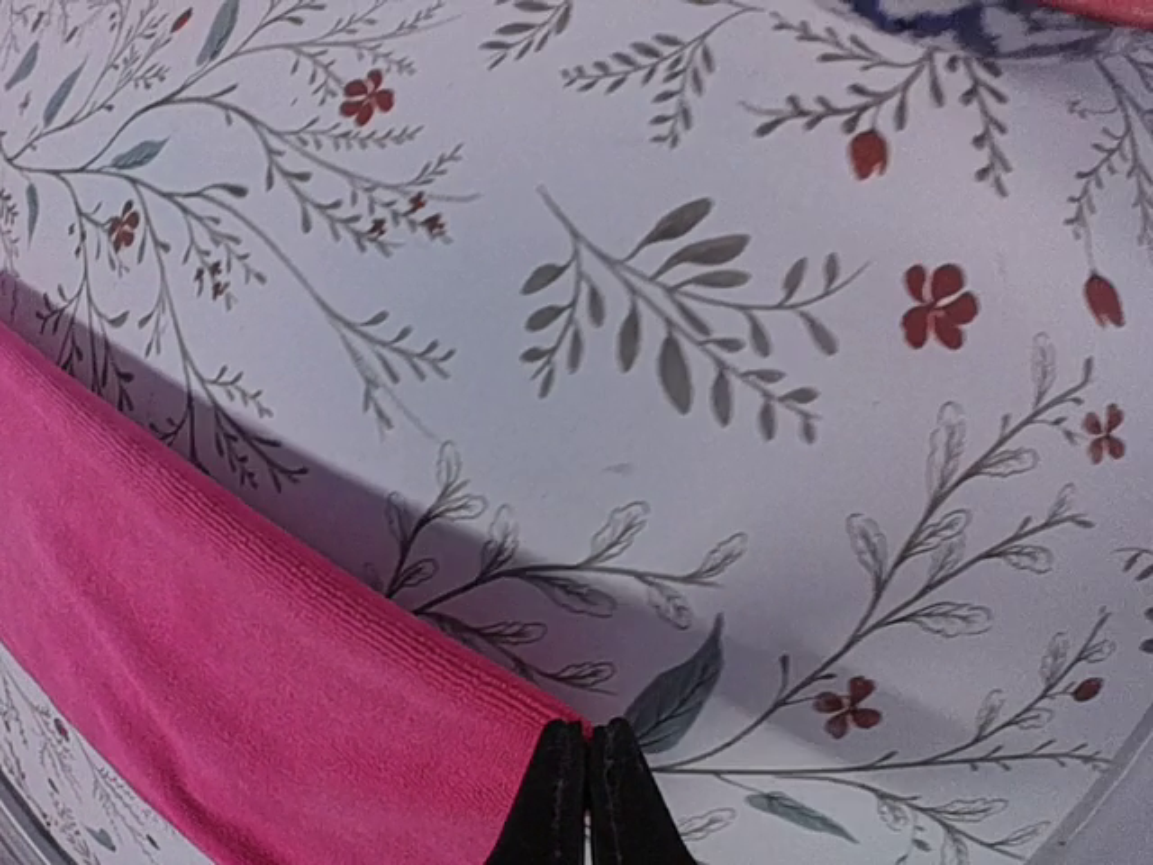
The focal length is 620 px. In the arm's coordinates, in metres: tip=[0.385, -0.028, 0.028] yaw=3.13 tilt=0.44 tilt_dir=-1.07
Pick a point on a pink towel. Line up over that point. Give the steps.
Pink towel: pixel (200, 649)
Spot straight below the gripper: (612, 683)
Gap right in the image ≈ -0.102 m
Gap up in the image ≈ -0.002 m
Image right, in the arm's axes = (cos(yaw), sin(yaw)) = (cos(3.13), sin(3.13)) = (-1.000, 0.012)
Image up, in the arm's axes = (-sin(yaw), cos(yaw)) = (-0.012, -1.000)
Move = gap right × image right + gap up × image up = -0.102 × (-1.000, 0.012) + (-0.002) × (-0.012, -1.000) = (0.102, 0.001) m
Target = tip + move = (0.385, -0.028) + (0.102, 0.001) = (0.487, -0.027) m
Distance to move = √(0.102² + 0.001²) = 0.102 m
Lined up before moving (within 0.02 m)? 0.102 ≥ 0.02, so no
